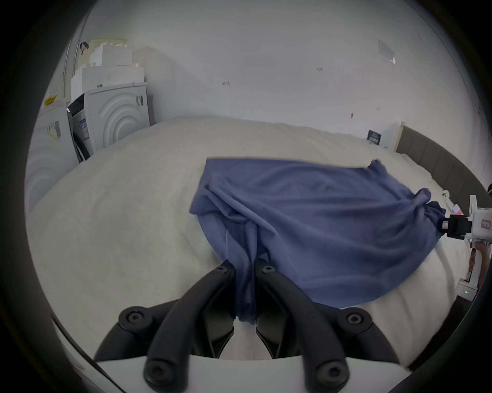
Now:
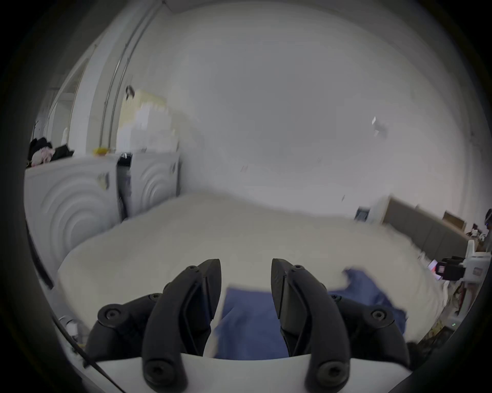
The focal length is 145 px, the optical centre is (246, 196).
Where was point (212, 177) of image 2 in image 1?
[189, 100]
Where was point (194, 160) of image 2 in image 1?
[166, 87]
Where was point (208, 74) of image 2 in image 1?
out of view
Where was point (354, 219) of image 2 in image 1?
[366, 141]
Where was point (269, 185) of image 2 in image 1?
[260, 98]
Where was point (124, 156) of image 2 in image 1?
[78, 98]
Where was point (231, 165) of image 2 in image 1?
[210, 81]
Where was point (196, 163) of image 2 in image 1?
[168, 89]
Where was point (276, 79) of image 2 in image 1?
out of view
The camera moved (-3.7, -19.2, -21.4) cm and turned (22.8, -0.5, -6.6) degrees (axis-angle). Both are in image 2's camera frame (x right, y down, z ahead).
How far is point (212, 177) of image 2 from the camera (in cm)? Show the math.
In image 1: (189, 100)
Lens distortion: too large to triangulate
Depth by eye ≈ 132.5 cm
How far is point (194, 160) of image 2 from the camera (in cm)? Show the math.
In image 1: (166, 87)
Lens distortion: too large to triangulate
Depth by eye ≈ 131.1 cm
